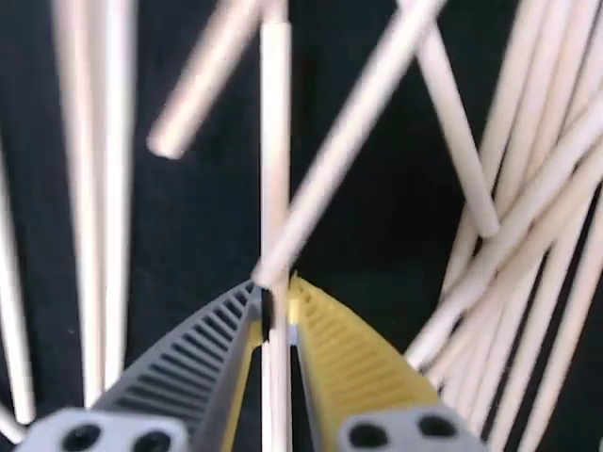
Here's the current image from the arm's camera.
From the camera, how far is the surface at <65, 218>, in mm? No need to be exact. Digits only.
129
Give me the depth of the surface at <332, 68>. (in mm) No need to be exact. Digits only.
116
How far is the surface at <480, 30> from the surface at <65, 218>, in mm? No need to be exact. Digits only.
128
Distance of the surface at <480, 30> from the lens, in mm? No need to be exact. Digits only.
109
The surface at <115, 100>: less than 220 millimeters from camera?
yes
Straight-line distance, the surface at <377, 236> to the surface at <332, 68>, in mm? No need to be exact. Digits only.
52
I'm wondering how far the surface at <9, 22> is from the surface at <115, 100>. (in mm) No need to be exact. Digits only.
32
